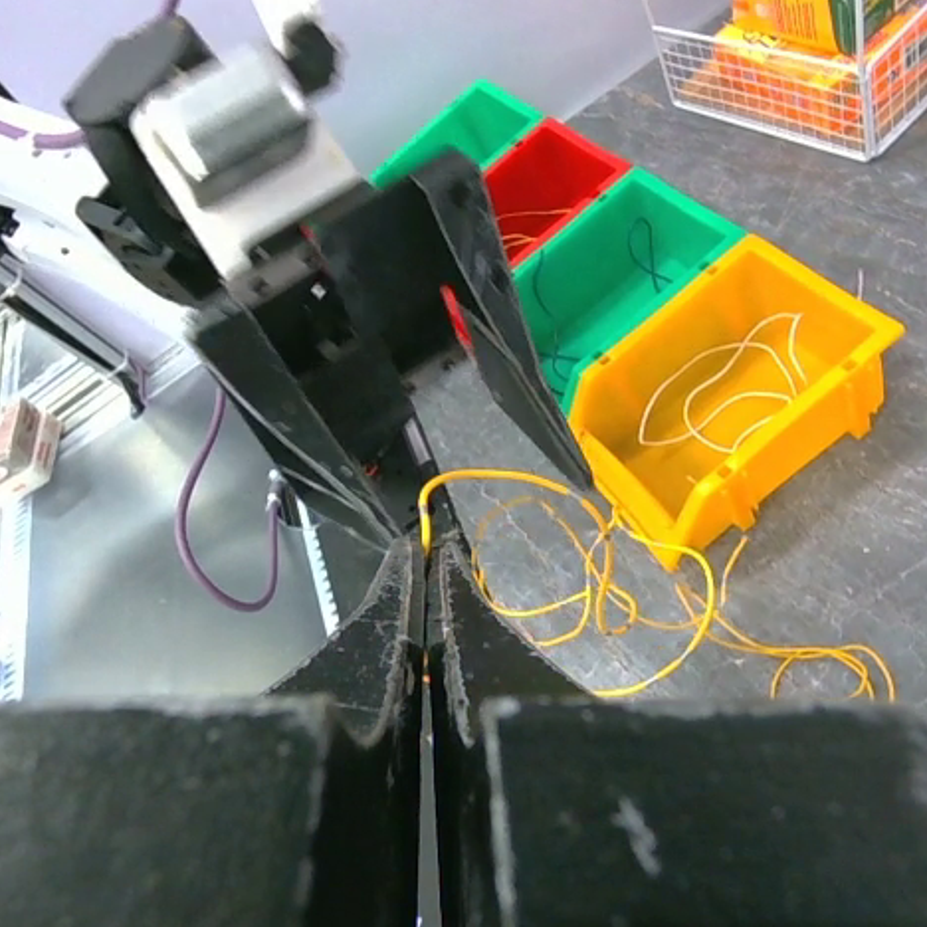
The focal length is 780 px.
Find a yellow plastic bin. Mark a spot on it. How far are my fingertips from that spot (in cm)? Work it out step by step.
Where the fingertips would meet: pixel (424, 555), depth ≈ 14.9 cm
Yellow plastic bin: pixel (745, 460), depth ≈ 41.8 cm
Forward = object depth - fingertip depth = 41.8 - 14.9 = 26.9 cm
Right of the fingertips ≈ 17.0 cm
Down from the fingertips ≈ -1.8 cm
Total distance = √(forward² + right² + down²) = √(26.9² + 17.0² + (-1.8)²) = 31.9 cm
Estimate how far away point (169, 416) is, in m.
0.85
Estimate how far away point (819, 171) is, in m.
0.58
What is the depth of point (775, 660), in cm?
43.6
